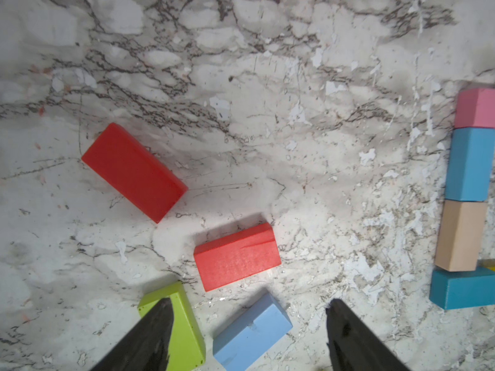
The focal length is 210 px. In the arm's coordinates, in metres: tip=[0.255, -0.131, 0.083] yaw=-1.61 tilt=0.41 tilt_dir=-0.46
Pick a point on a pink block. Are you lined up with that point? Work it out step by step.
Pink block: at (494, 108)
Going straight down, the gripper lands at: (234, 253)
Offset right in the image ≈ 0.216 m
Offset up in the image ≈ 0.105 m
Image right, in the arm's axes = (cos(yaw), sin(yaw)) = (cos(-1.61), sin(-1.61)) = (-0.039, -0.999)
Image up, in the arm's axes = (-sin(yaw), cos(yaw)) = (0.999, -0.039)
Move = offset right * image right + offset up * image up = 0.216 * (-0.039, -0.999) + 0.105 * (0.999, -0.039) = (0.096, -0.220) m
Goal = tip + move = (0.255, -0.131) + (0.096, -0.220) = (0.351, -0.351) m
Distance to move = sqrt(0.096^2 + (-0.220)^2) = 0.240 m
Lined up (within 0.02 m)? 0.240 >= 0.02, so no
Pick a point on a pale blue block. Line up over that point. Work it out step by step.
Pale blue block: at (263, 325)
Going straight down, the gripper lands at: (234, 253)
Offset right in the image ≈ 0.021 m
Offset up in the image ≈ -0.057 m
Image right, in the arm's axes = (cos(yaw), sin(yaw)) = (cos(-1.61), sin(-1.61)) = (-0.039, -0.999)
Image up, in the arm's axes = (-sin(yaw), cos(yaw)) = (0.999, -0.039)
Move = offset right * image right + offset up * image up = 0.021 * (-0.039, -0.999) + (-0.057) * (0.999, -0.039) = (-0.058, -0.019) m
Goal = tip + move = (0.255, -0.131) + (-0.058, -0.019) = (0.197, -0.150) m
Distance to move = sqrt((-0.058)^2 + (-0.019)^2) = 0.061 m
Lined up before moving (within 0.02 m)? 0.061 >= 0.02, so no
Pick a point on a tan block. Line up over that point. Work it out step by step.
Tan block: at (463, 218)
Going straight down, the gripper lands at: (234, 253)
Offset right in the image ≈ 0.199 m
Offset up in the image ≈ 0.018 m
Image right, in the arm's axes = (cos(yaw), sin(yaw)) = (cos(-1.61), sin(-1.61)) = (-0.039, -0.999)
Image up, in the arm's axes = (-sin(yaw), cos(yaw)) = (0.999, -0.039)
Move = offset right * image right + offset up * image up = 0.199 * (-0.039, -0.999) + 0.018 * (0.999, -0.039) = (0.010, -0.200) m
Goal = tip + move = (0.255, -0.131) + (0.010, -0.200) = (0.265, -0.331) m
Distance to move = sqrt(0.010^2 + (-0.200)^2) = 0.200 m
Lined up before moving (within 0.02 m)? 0.200 >= 0.02, so no
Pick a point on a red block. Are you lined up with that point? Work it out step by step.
Red block: at (116, 156)
Going straight down, the gripper lands at: (234, 253)
Offset right in the image ≈ -0.076 m
Offset up in the image ≈ 0.066 m
Image right, in the arm's axes = (cos(yaw), sin(yaw)) = (cos(-1.61), sin(-1.61)) = (-0.039, -0.999)
Image up, in the arm's axes = (-sin(yaw), cos(yaw)) = (0.999, -0.039)
Move = offset right * image right + offset up * image up = -0.076 * (-0.039, -0.999) + 0.066 * (0.999, -0.039) = (0.069, 0.073) m
Goal = tip + move = (0.255, -0.131) + (0.069, 0.073) = (0.324, -0.058) m
Distance to move = sqrt(0.069^2 + 0.073^2) = 0.100 m
Lined up (within 0.02 m)? 0.100 >= 0.02, so no
